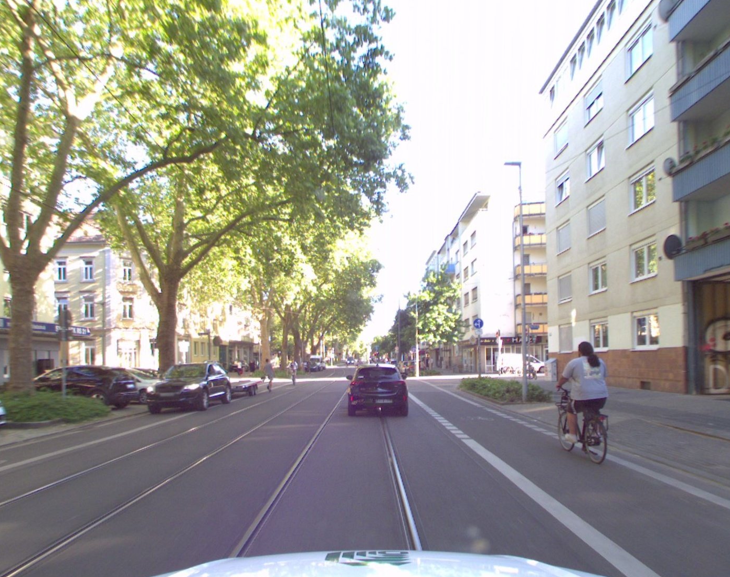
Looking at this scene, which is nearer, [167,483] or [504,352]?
[167,483]

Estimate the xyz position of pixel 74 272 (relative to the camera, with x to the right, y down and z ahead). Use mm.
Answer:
(-26432, -1282, 46626)

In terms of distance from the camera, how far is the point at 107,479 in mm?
6469

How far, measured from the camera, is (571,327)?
1088 inches

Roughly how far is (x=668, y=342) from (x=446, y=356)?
51.6 metres

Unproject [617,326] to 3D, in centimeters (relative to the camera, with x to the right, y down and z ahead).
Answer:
(1104, 173, 2234)

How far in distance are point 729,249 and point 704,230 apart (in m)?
3.06

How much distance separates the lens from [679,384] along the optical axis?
17.8 meters

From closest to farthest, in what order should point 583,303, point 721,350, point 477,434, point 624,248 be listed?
point 477,434 → point 721,350 → point 624,248 → point 583,303

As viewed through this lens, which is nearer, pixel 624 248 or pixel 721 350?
pixel 721 350

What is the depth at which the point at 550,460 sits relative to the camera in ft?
25.3

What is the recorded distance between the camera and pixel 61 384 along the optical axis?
14.8 meters

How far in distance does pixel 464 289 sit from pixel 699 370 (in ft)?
132

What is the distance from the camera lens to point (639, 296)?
20669 millimetres

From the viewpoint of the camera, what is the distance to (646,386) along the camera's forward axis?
20136mm

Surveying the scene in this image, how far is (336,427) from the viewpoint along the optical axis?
446 inches

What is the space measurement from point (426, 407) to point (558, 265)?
16.6 m

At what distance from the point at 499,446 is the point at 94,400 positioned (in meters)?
13.3

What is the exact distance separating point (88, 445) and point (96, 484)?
13.9 ft

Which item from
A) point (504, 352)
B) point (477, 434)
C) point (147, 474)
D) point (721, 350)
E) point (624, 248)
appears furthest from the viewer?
point (504, 352)

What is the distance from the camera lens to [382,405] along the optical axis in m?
13.1

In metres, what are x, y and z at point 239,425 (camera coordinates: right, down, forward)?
(-3.14, 3.37, 12.27)

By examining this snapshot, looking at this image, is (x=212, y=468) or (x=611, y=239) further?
(x=611, y=239)
